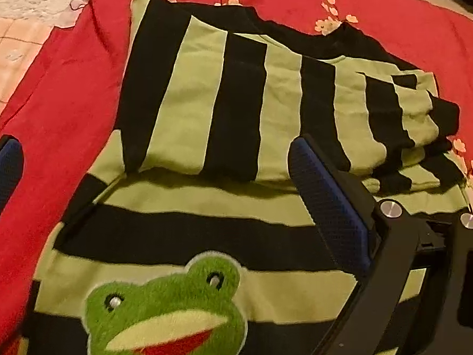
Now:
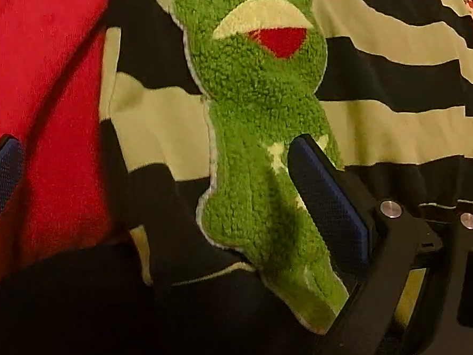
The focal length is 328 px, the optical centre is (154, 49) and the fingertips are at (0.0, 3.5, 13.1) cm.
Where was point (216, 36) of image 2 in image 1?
[108, 348]
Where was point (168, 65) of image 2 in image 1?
out of view
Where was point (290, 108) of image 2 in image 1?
out of view
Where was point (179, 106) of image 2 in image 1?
out of view
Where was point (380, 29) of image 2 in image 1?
[320, 294]
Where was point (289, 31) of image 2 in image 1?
[185, 339]
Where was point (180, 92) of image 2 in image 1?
out of view
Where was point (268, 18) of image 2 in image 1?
[158, 336]
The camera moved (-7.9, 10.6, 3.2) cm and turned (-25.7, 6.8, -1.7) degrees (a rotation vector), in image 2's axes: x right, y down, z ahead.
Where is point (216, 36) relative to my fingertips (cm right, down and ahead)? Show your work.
In image 1: (108, 348)
Lens distortion: too large to triangulate
Depth ≈ 15.4 cm
Right of the camera = (x - centre x) · depth / focal length = (216 - 154) · 15.4 / 328 = 2.9 cm
Down from the camera = (y - centre y) · depth / focal length = (36 - 49) · 15.4 / 328 = -0.6 cm
From the fingertips = (right, down, depth) - fingertips = (2.9, -0.6, 15.4) - (0.0, 3.5, 13.1) = (2.9, -4.1, 2.3) cm
Would closing now pinch that exact spot? no
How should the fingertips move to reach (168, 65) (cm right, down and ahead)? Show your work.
In image 1: out of view, so can't triangulate
Depth ≈ 15.0 cm
Right of the camera = (x - centre x) · depth / focal length = (168 - 154) · 15.0 / 328 = 0.6 cm
Down from the camera = (y - centre y) · depth / focal length = (65 - 49) · 15.0 / 328 = 0.7 cm
From the fingertips = (right, down, depth) - fingertips = (0.6, 0.7, 15.0) - (0.0, 3.5, 13.1) = (0.6, -2.8, 1.9) cm
Would closing now pinch that exact spot? no
